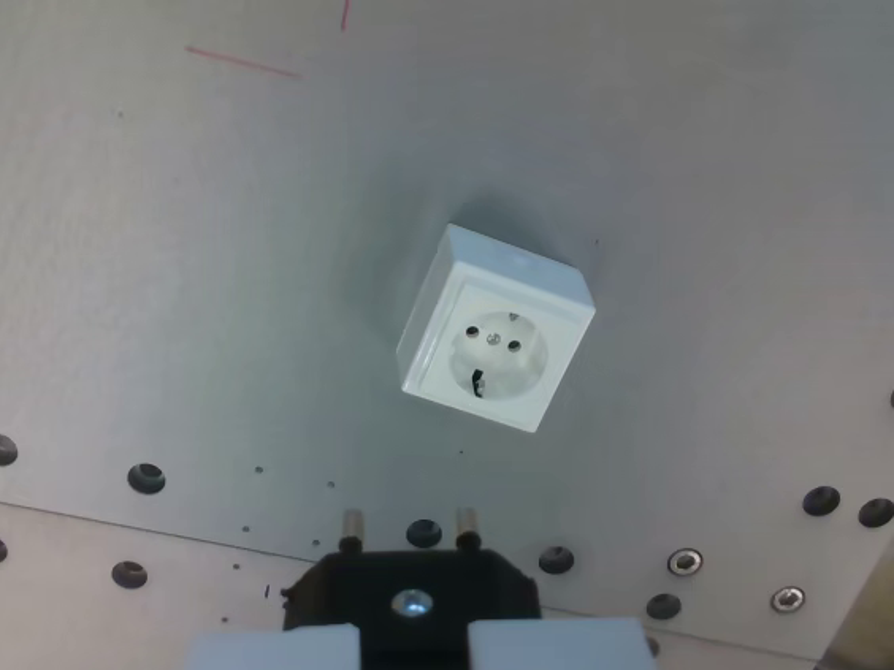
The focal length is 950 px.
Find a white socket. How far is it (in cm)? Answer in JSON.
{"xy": [501, 315], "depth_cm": 39.0}
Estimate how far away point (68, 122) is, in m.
0.39
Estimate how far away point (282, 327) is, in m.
0.43
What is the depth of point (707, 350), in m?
0.44
